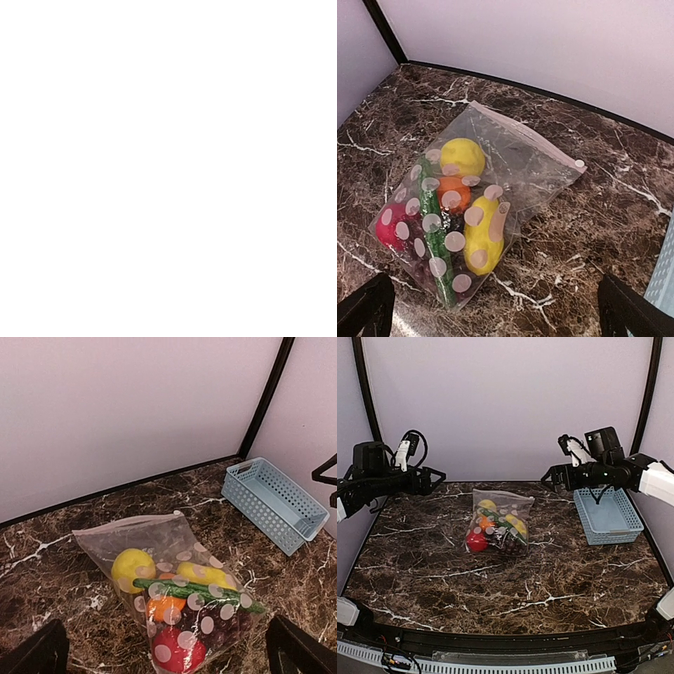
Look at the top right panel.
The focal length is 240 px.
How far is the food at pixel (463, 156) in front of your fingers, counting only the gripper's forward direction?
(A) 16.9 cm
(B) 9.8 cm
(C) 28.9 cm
C
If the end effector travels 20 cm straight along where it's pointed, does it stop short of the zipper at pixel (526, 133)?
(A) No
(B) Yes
B
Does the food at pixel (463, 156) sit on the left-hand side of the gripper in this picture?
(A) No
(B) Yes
B
